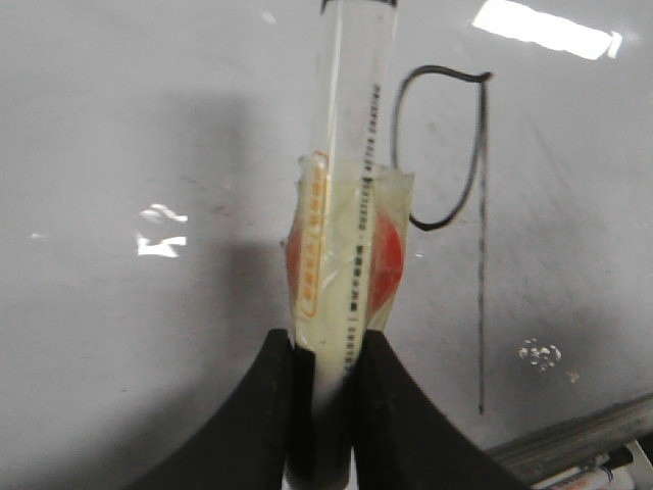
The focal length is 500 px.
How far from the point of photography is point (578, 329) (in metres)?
0.225

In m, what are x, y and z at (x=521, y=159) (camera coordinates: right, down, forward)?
(0.077, -0.026, 0.199)

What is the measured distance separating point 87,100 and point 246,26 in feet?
0.153

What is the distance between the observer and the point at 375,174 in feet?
0.330

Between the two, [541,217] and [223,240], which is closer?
[223,240]

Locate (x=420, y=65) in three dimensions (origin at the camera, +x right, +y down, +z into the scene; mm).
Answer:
(32, -53, 170)

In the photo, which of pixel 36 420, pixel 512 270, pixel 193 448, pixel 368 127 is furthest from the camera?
pixel 512 270

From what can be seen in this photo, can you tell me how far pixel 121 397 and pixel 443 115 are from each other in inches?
5.24

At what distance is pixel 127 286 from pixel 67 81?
0.167ft

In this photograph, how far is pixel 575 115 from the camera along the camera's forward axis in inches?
8.39

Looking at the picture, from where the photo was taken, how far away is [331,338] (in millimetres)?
101

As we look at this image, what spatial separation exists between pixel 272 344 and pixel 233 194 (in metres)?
0.051

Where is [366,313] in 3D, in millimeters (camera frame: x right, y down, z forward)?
(8, 19, 107)

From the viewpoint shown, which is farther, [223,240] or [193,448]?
[223,240]

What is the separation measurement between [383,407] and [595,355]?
19.4 cm

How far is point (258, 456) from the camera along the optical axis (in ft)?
0.220

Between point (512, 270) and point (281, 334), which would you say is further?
point (512, 270)

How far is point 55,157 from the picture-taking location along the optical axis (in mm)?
118

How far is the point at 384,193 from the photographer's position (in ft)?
0.378

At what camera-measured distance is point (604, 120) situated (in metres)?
0.223

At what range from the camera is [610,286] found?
23.5cm

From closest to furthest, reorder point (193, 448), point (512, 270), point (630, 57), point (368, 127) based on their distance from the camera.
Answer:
point (193, 448)
point (368, 127)
point (512, 270)
point (630, 57)

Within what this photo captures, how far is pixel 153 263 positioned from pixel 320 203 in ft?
0.180
